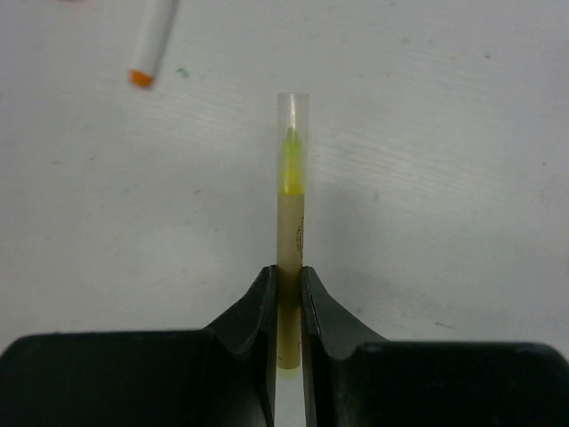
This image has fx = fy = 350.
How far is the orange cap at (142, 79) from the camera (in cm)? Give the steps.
Physical size ≈ 1.3 cm
Edges: (129, 74), (151, 83)
Size in pixels = √((151 - 129)² + (83 - 74)²) = 24 px
Depth = focal length · physical size / size in pixels = 350 · 1.3 / 24 = 19.0 cm
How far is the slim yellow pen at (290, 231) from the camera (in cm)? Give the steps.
Physical size ≈ 1.0 cm
Edges: (277, 231), (303, 231)
Size in pixels = 303 - 277 = 26 px
Depth = focal length · physical size / size in pixels = 350 · 1.0 / 26 = 13.5 cm
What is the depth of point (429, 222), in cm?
19.2
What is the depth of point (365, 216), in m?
0.195
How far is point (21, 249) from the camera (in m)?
0.219
